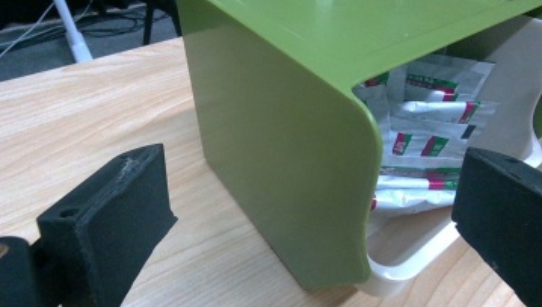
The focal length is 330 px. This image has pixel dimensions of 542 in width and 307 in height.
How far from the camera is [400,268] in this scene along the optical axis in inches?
4.81

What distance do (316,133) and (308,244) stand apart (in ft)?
0.202

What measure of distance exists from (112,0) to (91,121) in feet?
6.012

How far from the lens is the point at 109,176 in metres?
0.076

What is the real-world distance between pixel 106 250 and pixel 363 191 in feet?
0.223

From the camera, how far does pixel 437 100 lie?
0.589 feet

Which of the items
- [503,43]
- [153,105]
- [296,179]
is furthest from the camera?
[153,105]

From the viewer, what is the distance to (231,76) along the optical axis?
0.480 feet

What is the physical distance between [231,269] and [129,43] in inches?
66.58

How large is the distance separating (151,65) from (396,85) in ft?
0.830

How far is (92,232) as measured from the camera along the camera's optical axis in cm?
6.3

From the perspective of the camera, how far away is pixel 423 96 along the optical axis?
0.183 m

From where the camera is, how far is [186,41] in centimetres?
17.7

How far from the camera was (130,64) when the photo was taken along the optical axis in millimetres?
338

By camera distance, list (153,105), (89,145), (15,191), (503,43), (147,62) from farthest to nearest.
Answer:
(147,62)
(153,105)
(89,145)
(15,191)
(503,43)

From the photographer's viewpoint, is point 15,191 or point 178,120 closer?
point 15,191

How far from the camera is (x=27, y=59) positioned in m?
1.537

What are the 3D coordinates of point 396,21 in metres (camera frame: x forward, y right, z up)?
(0.134, 0.052, 0.055)

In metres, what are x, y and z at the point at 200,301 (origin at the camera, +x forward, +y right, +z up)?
(0.174, -0.037, -0.078)

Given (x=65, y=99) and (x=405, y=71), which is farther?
(x=65, y=99)

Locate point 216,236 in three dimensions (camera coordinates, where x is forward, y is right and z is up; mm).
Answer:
(201, -33, -51)

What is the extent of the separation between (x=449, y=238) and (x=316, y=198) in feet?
0.197

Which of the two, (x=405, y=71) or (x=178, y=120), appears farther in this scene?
(x=178, y=120)
